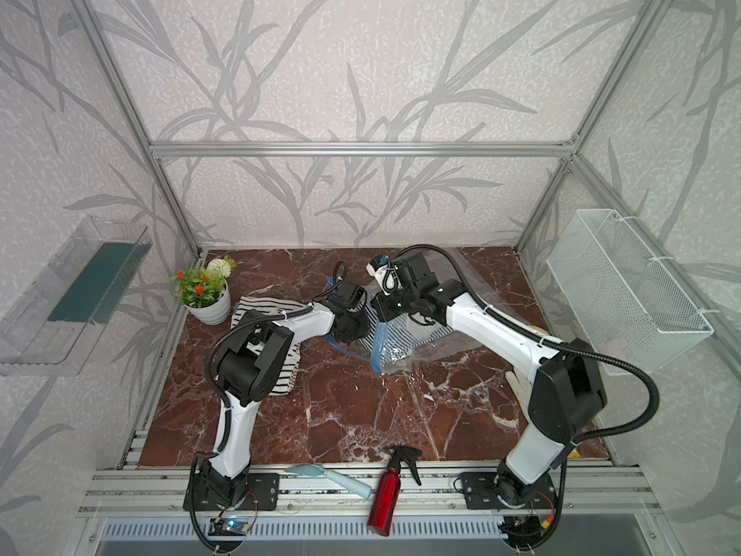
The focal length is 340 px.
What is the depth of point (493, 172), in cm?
105.1
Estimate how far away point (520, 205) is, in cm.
114.5
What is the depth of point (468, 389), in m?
0.907
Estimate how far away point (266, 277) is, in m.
1.149
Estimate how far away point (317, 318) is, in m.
0.697
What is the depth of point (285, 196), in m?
1.108
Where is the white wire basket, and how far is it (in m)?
(629, 306), 0.656 m
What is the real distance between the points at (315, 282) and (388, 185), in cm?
39.3
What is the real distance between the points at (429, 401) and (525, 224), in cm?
72.7
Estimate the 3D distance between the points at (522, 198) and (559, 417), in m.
0.853
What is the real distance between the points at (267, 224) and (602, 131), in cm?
101.0
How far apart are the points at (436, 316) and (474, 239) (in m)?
0.734
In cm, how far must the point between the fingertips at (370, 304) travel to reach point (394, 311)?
11.6
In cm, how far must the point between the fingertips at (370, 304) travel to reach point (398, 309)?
13.4
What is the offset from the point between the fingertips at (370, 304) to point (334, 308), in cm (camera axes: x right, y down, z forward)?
-8.9, -0.1, -11.6
